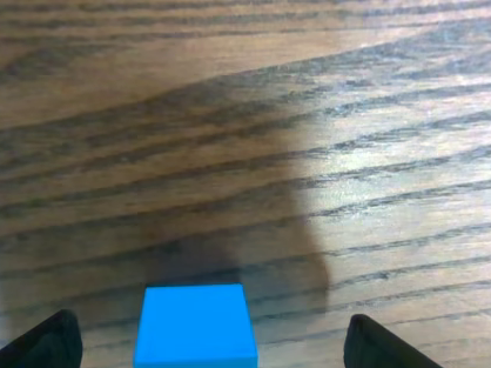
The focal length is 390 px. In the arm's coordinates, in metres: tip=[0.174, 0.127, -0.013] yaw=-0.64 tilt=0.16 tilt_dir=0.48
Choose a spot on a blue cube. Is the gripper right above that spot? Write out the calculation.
Blue cube: pixel (194, 345)
Where the gripper would land: (211, 333)
Error right in the picture ≈ -0.005 m
Error up in the picture ≈ 0.013 m (as if seen from straight overhead; perspective puts the point's pixel below the landing spot)
Picture right, in the arm's axes = (cos(yaw), sin(yaw)) = (cos(-0.64), sin(-0.64)) = (0.802, -0.597)
Picture up, in the arm's axes = (-sin(yaw), cos(yaw)) = (0.597, 0.802)
Move = error right × picture right + error up × picture up = -0.005 × (0.802, -0.597) + 0.013 × (0.597, 0.802) = (0.004, 0.013) m
Target = tip + move = (0.174, 0.127) + (0.004, 0.013) = (0.178, 0.140) m
Length of the move = √(0.004² + 0.013²) = 0.014 m
Lined up (within 0.02 m)? 0.014 < 0.02, so yes
